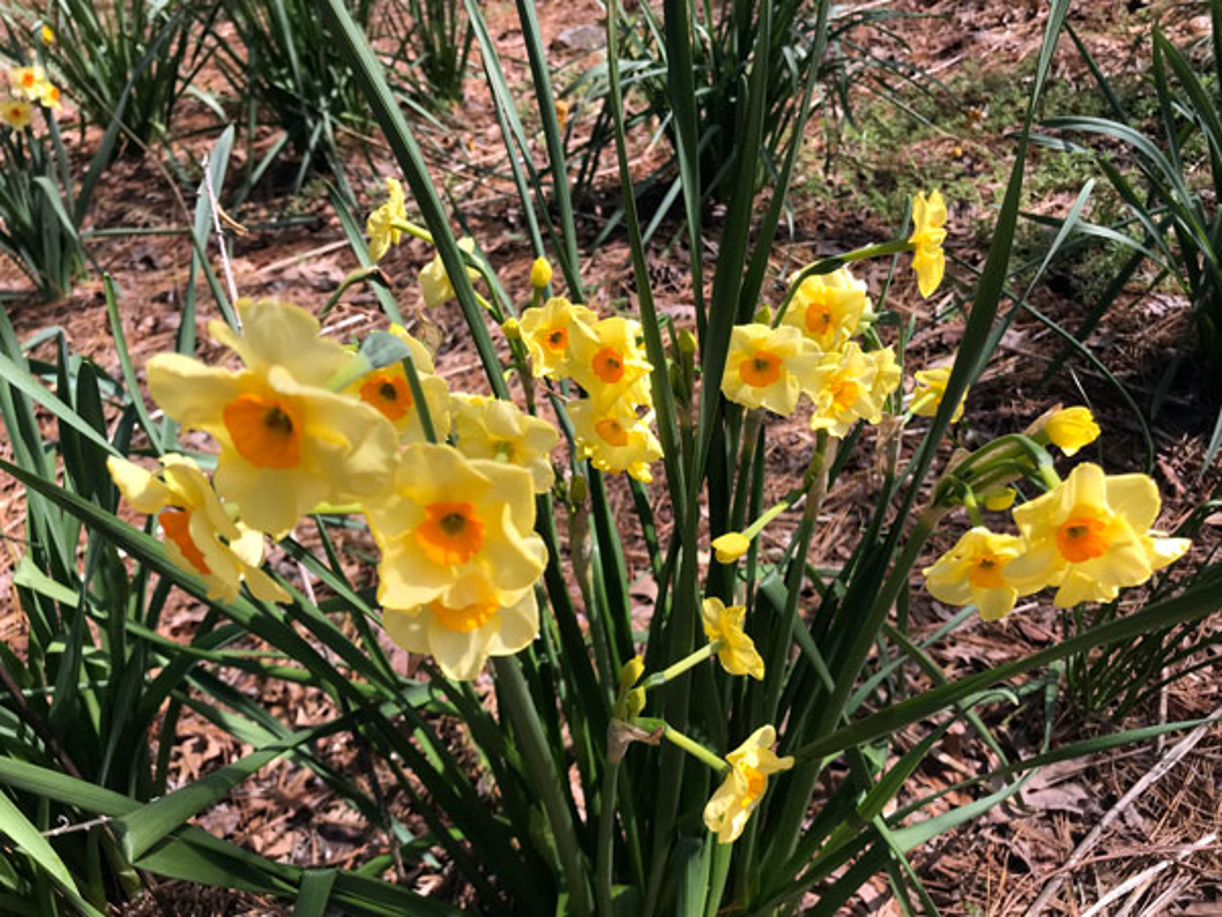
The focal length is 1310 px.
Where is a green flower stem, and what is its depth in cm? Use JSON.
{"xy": [846, 683], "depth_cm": 39.6}
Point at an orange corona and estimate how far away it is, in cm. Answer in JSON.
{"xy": [265, 430], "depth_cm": 26.5}
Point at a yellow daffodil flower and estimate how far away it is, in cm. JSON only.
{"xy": [278, 418], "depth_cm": 26.6}
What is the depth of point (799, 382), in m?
0.389
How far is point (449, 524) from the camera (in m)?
0.282
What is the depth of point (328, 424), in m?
0.253
